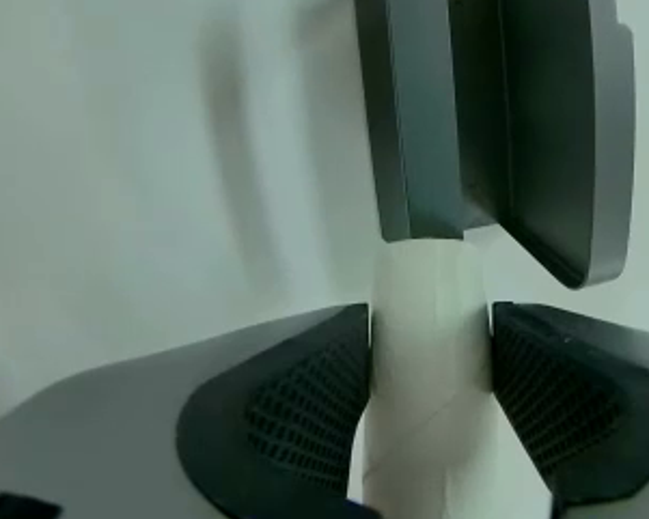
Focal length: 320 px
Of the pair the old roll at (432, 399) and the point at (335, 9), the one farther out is the point at (335, 9).
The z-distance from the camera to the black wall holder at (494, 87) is fourteen centimetres.
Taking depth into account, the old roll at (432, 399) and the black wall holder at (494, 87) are sixteen centimetres apart.
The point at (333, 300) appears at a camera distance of twenty-three centimetres.
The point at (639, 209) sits eighteen centimetres from the camera.
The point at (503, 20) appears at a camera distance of twelve centimetres.
